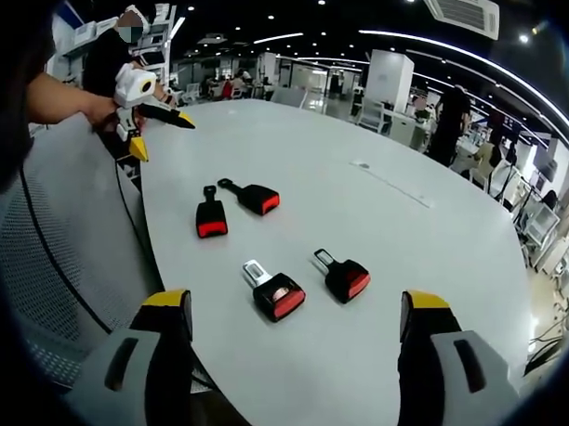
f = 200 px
In camera coordinates, the surface at (245, 181) has a depth of 45.7 cm.
Taking depth into account, the surface at (274, 71) and the surface at (255, 187) are 698.9 cm apart.
The camera is separated from the surface at (274, 71) by 548.0 cm.
Measured from the camera, the surface at (250, 233) is 32.4 cm away.
